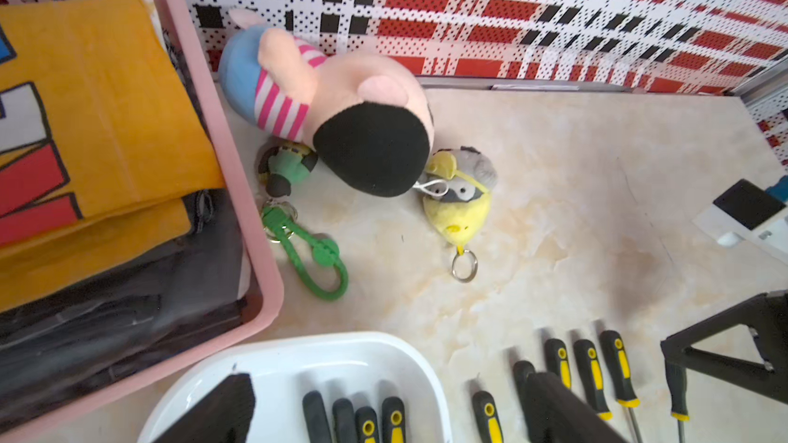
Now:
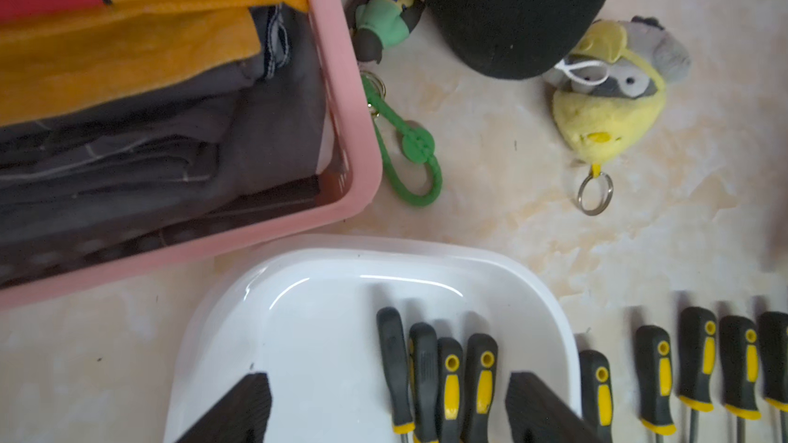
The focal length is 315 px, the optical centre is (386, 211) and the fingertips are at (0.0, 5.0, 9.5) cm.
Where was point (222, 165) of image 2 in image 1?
[163, 308]
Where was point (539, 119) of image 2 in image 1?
[417, 217]
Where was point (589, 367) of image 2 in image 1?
[479, 405]
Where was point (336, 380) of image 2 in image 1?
out of view
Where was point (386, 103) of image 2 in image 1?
[297, 224]
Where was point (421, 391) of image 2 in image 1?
out of view
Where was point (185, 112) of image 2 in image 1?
[135, 276]
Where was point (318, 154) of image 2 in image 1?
[238, 285]
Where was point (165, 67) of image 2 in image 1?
[121, 251]
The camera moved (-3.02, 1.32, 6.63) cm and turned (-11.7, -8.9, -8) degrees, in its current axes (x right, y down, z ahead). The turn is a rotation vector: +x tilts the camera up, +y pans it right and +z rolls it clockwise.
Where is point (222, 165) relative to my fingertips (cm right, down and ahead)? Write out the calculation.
Match in image 1: (163, 308)
Lens distortion: small, but non-square pixels can throw off triangulation
Estimated depth: about 12.5 cm
Right of the camera = (x - centre x) * depth / focal length = (222 - 386) * 12.5 / 315 = -6.5 cm
Down from the camera = (y - centre y) * depth / focal length = (165 - 211) * 12.5 / 315 = -1.8 cm
From the fingertips = (right, down, depth) - fingertips = (-6.5, -1.8, 12.5) - (0.0, 5.0, 9.5) = (-6.5, -6.8, 3.0) cm
If I closed now, would that point be between the fingertips? no
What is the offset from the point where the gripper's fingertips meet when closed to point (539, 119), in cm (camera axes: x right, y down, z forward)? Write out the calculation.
Match in image 1: (417, 217)
Lens distortion: small
Without the rotation = (417, 217) rotated by (11.7, 8.9, 8) degrees = (472, 159)
Disparity in x = 472 - 539 = -67 px
Pixels from centre = 472 - 386 = 86 px
Depth = (focal length * move right - pixels from centre * move ahead) / disparity = (315 * (-3.02) - 86 * 6.63) / (-67) = (-951.3 - 570.18) / (-67) = -1521.48 / (-67) = 22.7 cm
Right of the camera: about 11.0 cm
Down from the camera: about -6.2 cm
From the fingertips = (right, down, depth) - fingertips = (11.0, -6.2, 22.7) - (0.0, 5.0, 9.5) = (11.0, -11.2, 13.2) cm
If I closed now, would that point be between the fingertips? no
